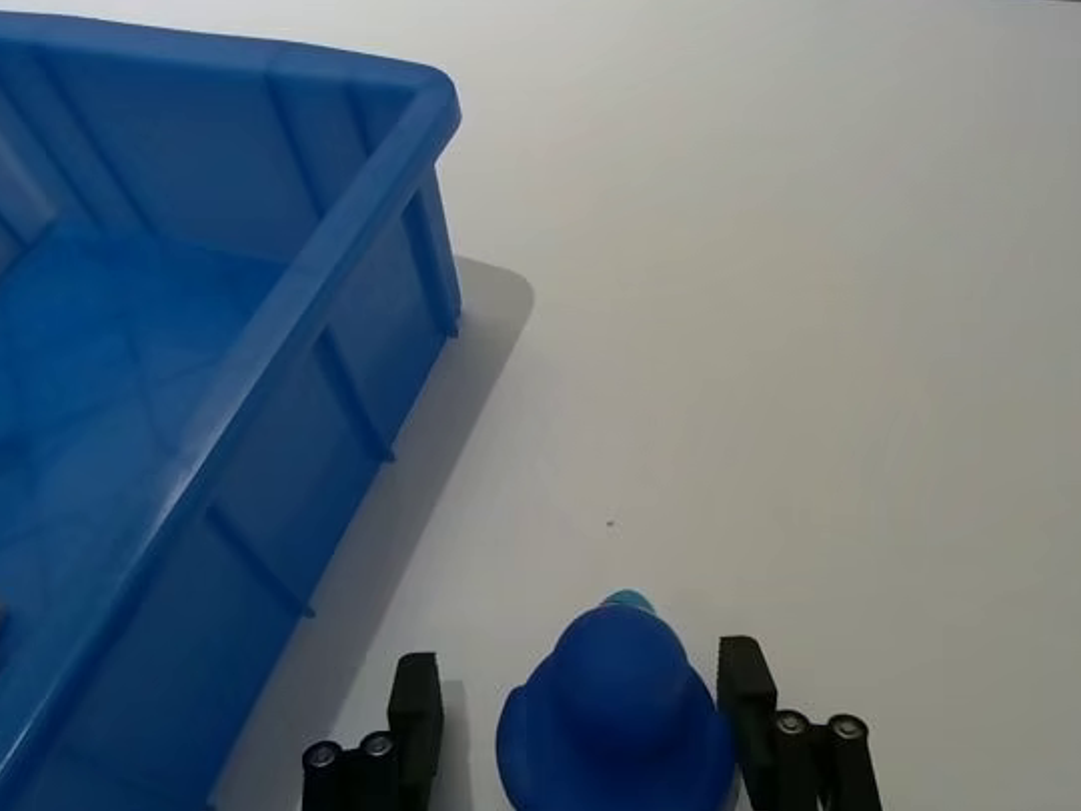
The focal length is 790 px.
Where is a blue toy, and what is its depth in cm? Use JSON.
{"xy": [617, 741], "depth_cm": 13.9}
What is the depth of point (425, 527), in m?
0.207
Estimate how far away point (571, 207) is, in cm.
27.3
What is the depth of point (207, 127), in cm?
22.1
